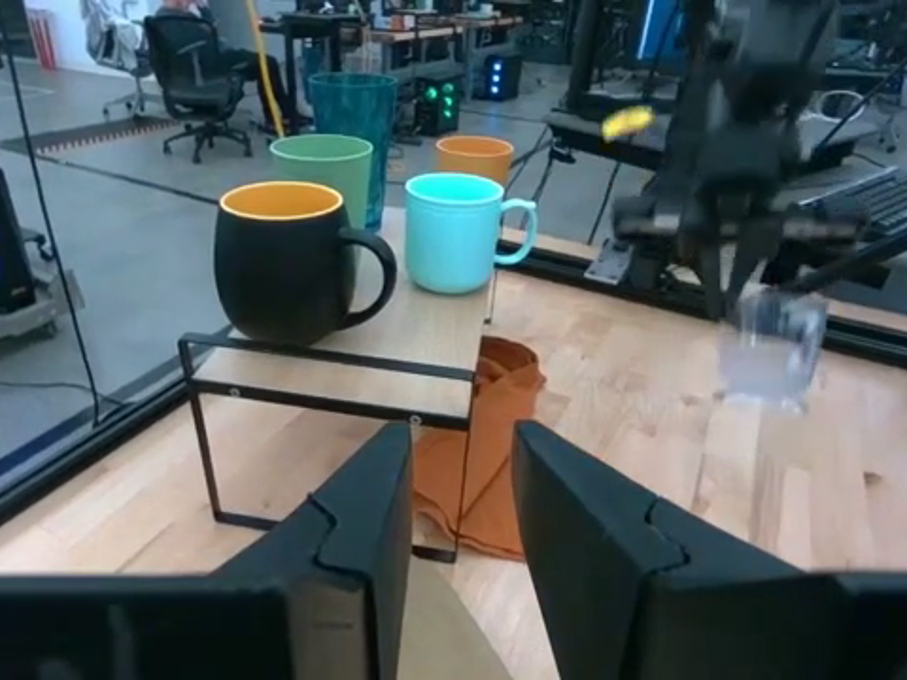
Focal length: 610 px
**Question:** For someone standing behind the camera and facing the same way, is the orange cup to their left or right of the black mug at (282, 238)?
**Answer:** right

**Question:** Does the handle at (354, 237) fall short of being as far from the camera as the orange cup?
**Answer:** yes

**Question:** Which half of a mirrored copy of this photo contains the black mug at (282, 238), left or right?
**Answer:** right

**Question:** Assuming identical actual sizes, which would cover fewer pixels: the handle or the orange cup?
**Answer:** the orange cup

